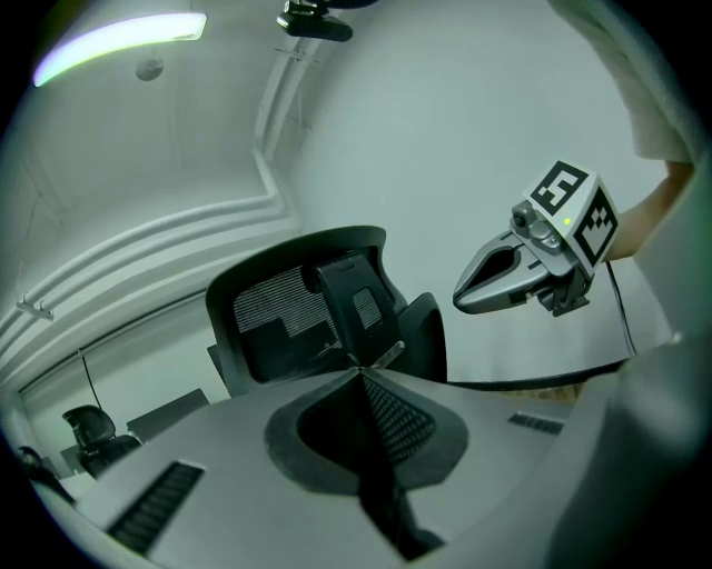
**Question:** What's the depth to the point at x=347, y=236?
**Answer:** Approx. 19.4 cm

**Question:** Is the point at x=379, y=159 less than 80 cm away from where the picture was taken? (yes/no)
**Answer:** No

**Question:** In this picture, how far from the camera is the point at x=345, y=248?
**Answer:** Approx. 20.0 cm

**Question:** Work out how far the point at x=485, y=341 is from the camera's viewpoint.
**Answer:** Approx. 89.1 cm

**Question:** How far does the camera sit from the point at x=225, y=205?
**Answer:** Approx. 90.5 cm

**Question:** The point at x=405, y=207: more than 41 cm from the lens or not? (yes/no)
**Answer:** Yes

